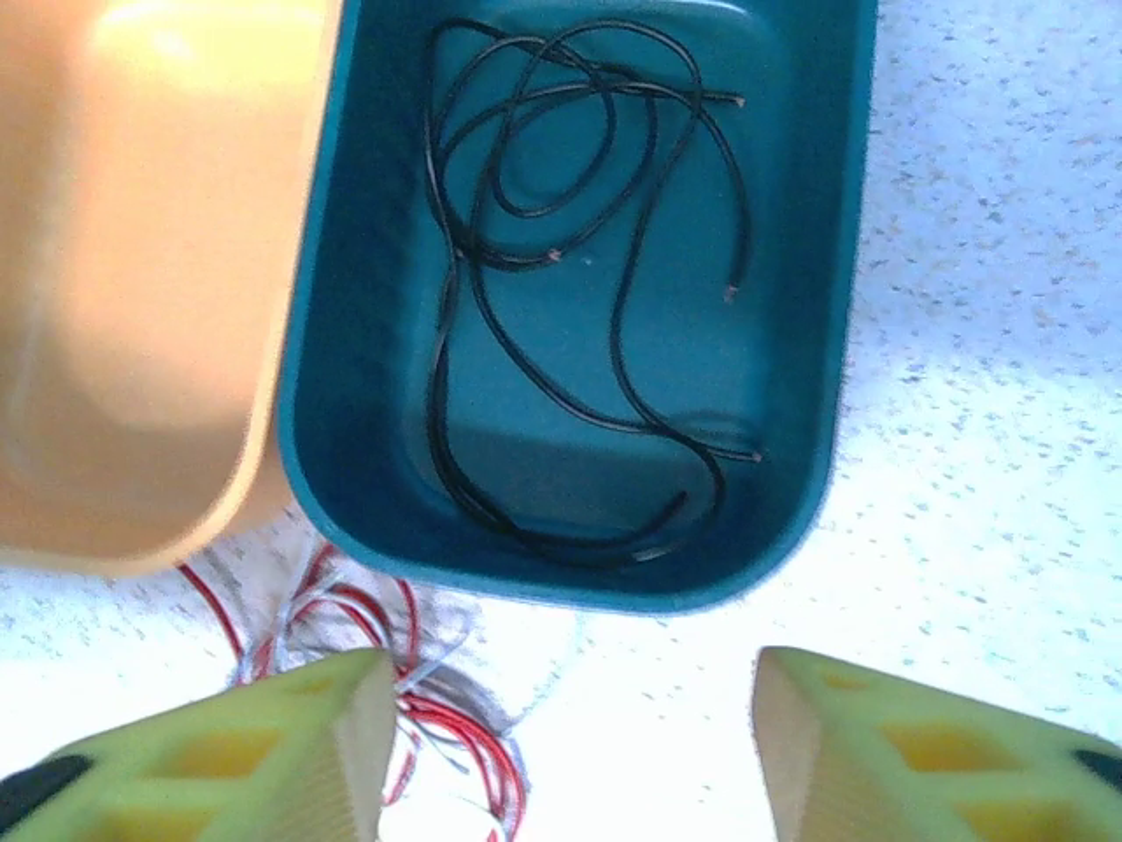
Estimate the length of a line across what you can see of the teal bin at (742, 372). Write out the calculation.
Real span ≈ 16.2 cm
Edge pixels: (302, 255), (845, 317)
Apparent span = √((845 − 302)² + (317 − 255)²) = 547 px
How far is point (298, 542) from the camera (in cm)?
27.1
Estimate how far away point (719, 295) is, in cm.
25.9
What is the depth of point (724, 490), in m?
0.248
